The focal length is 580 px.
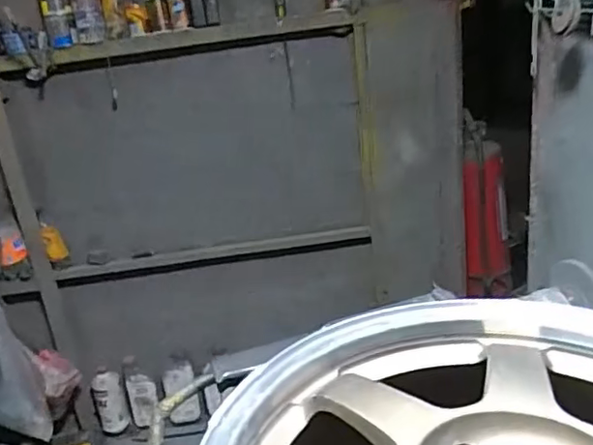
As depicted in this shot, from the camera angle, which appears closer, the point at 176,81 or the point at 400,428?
the point at 400,428

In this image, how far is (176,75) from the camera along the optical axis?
149.7 centimetres

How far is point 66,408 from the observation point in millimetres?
1565

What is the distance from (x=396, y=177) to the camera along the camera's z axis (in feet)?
5.670

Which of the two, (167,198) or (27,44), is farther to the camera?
(167,198)

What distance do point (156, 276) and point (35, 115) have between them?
53.5 centimetres

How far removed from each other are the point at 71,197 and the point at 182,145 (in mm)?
373

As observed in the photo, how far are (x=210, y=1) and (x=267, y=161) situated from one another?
495 millimetres

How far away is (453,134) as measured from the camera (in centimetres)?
161.5

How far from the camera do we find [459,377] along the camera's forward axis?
0.543 meters

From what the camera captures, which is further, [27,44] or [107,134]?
[107,134]

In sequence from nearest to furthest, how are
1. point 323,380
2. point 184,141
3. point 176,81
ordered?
point 323,380, point 176,81, point 184,141

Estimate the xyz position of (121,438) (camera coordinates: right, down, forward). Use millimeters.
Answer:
(-507, 625, 1673)

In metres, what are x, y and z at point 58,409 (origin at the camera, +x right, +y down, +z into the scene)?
(-0.644, 0.506, 1.560)

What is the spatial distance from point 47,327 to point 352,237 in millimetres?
873

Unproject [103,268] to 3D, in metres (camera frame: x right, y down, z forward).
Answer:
(-0.522, 0.125, 1.564)

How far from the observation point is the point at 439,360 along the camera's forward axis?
0.552 meters

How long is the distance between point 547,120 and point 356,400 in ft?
2.424

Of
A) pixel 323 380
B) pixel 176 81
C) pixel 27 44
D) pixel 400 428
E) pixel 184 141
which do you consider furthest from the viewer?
pixel 184 141

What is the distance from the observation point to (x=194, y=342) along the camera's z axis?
5.438 ft

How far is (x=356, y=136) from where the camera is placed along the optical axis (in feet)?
5.547

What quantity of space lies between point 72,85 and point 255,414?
48.68 inches

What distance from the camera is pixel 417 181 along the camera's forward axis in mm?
1719
